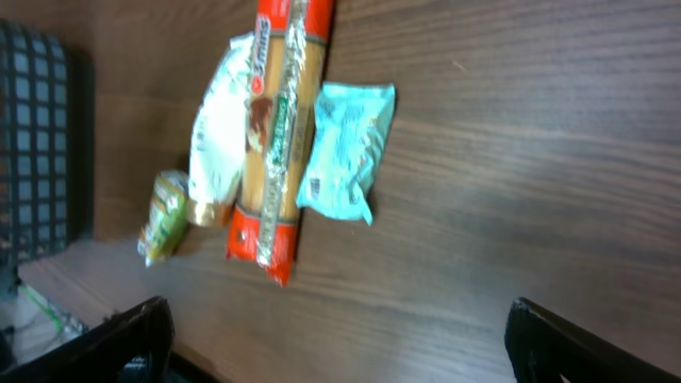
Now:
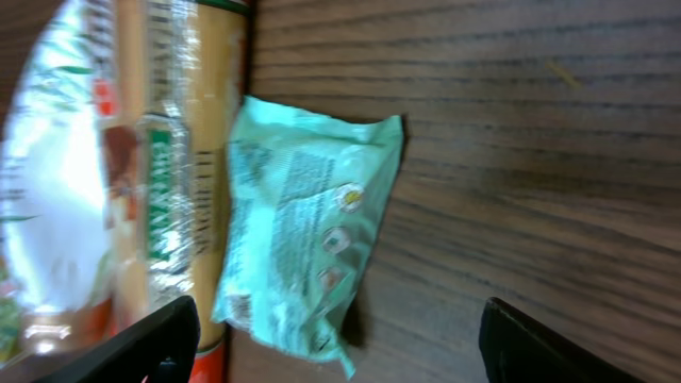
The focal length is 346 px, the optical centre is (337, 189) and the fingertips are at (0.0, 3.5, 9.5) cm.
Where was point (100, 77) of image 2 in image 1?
[255, 75]
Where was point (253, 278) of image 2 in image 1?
[324, 163]
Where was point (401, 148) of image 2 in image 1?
[395, 101]
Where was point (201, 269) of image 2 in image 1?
[294, 172]
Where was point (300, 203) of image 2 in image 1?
[349, 125]
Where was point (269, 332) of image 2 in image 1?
[330, 193]
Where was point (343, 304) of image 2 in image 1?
[366, 180]
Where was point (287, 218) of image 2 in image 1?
[343, 132]
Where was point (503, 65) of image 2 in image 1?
[438, 64]
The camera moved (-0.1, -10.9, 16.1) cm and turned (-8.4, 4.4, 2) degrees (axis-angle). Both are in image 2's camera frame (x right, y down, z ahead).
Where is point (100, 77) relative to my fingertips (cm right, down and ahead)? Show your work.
Match in image 1: (255, 75)
Lens distortion: small
Without the rotation = (255, 75) rotated by (8.4, -4.4, -2) degrees = (215, 16)
Shift in x = 215 - 100 = 115 px
Pixels from centre = 215 - 337 = -122 px
Depth = (focal length × move right - pixels from centre × move ahead) / shift = (346 × (-0.1) - (-122) × 16.1) / 115 = (-34.6 - (-1964.2)) / 115 = 1929.6 / 115 = 16.8 cm
Right of the camera = (x - centre x) × depth / focal length = (100 - 337) × 16.8 / 346 = -11.5 cm
Down from the camera = (y - centre y) × depth / focal length = (77 - 189) × 16.8 / 346 = -5.4 cm
From the fingertips = (right, down, depth) - fingertips = (-11.5, -5.4, 16.8) - (0.0, 3.5, 9.5) = (-11.5, -8.9, 7.3) cm
Between the fingers? no
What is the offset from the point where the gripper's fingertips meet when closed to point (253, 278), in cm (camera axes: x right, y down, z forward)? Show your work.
Match in image 1: (324, 163)
Lens distortion: small
Without the rotation = (324, 163) rotated by (8.4, -4.4, -2) degrees = (295, 112)
Shift in y = 112 - 278 = -166 px
Pixels from centre = 112 - 189 = -77 px
Depth = (focal length × move down - pixels from centre × move ahead) / shift = (346 × (-10.9) - (-77) × 16.1) / (-166) = (-3771.4 - (-1239.7)) / (-166) = -2531.7 / (-166) = 15.3 cm
Right of the camera = (x - centre x) × depth / focal length = (253 - 337) × 15.3 / 346 = -3.7 cm
Down from the camera = (y - centre y) × depth / focal length = (278 - 189) × 15.3 / 346 = 3.9 cm
From the fingertips = (right, down, depth) - fingertips = (-3.7, 3.9, 15.3) - (0.0, 3.5, 9.5) = (-3.7, 0.4, 5.8) cm
Between the fingers? no
